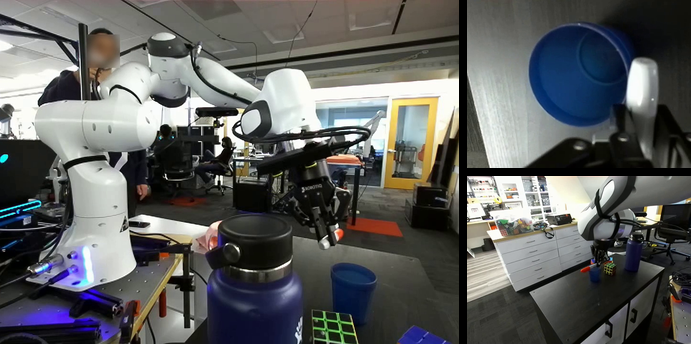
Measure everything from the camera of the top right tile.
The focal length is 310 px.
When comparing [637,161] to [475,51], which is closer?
[637,161]

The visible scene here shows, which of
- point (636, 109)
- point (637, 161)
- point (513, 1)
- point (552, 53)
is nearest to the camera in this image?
point (637, 161)

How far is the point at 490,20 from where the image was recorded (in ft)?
1.107

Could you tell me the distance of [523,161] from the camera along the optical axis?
36.2 centimetres

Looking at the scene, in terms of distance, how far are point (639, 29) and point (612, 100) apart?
69 mm

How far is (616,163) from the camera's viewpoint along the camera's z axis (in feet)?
0.337

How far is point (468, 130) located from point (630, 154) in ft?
5.115

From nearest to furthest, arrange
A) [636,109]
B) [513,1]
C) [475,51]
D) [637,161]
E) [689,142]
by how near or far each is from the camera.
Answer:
[637,161] < [689,142] < [636,109] < [513,1] < [475,51]

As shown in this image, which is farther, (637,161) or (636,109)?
(636,109)

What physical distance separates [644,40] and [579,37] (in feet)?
0.197

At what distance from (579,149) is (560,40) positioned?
162 millimetres

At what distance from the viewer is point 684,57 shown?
27.1cm

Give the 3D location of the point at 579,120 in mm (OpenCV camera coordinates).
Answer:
(1, 28, 235)

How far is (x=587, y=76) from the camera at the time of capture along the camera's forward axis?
11.99 inches

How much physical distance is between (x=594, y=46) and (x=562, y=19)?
0.042m

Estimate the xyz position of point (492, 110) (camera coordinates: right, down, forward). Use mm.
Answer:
(-100, 31, 363)

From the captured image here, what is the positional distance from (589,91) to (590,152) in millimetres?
165

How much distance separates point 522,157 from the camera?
36.2 cm

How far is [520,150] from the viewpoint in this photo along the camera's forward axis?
0.360 meters

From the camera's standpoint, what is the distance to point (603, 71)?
303 millimetres

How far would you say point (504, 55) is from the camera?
0.341 meters

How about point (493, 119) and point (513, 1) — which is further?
point (493, 119)

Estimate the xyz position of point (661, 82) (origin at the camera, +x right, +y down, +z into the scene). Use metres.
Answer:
(0.075, -0.001, 0.284)
